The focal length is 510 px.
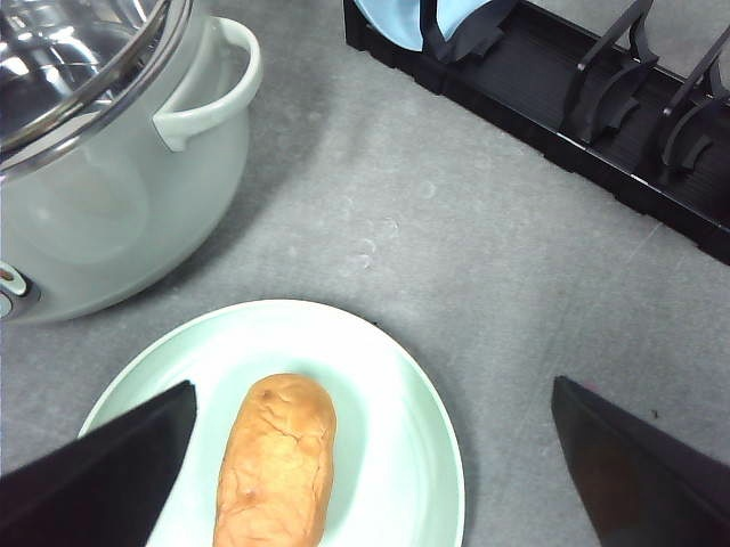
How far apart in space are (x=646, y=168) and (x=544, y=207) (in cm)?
6.7

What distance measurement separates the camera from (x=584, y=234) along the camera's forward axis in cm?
35.0

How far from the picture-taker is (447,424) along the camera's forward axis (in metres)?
0.27

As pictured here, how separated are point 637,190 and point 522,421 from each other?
0.572ft

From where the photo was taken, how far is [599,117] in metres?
0.37

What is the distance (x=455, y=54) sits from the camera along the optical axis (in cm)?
39.8

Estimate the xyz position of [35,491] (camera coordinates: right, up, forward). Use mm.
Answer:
(-49, -32, 75)

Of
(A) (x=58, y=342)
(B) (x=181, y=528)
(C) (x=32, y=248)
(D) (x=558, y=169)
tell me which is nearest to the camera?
(C) (x=32, y=248)

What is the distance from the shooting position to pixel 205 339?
0.982 feet

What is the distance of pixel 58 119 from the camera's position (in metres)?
0.21

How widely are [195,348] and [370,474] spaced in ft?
0.40

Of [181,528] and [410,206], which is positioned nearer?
[181,528]

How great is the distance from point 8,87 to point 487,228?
347mm

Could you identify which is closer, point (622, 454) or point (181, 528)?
point (622, 454)

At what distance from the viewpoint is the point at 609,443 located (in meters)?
0.10

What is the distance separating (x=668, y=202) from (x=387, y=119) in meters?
0.20

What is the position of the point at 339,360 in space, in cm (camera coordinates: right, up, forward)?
(-2.1, -5.2, 30.3)

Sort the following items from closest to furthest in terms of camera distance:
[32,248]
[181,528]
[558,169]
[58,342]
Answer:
[32,248], [181,528], [58,342], [558,169]

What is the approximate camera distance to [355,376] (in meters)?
0.30

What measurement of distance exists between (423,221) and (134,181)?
0.18 m

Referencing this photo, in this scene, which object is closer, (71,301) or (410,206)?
(71,301)

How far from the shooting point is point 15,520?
68mm

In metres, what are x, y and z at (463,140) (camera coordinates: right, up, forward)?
(0.067, 0.099, 0.387)
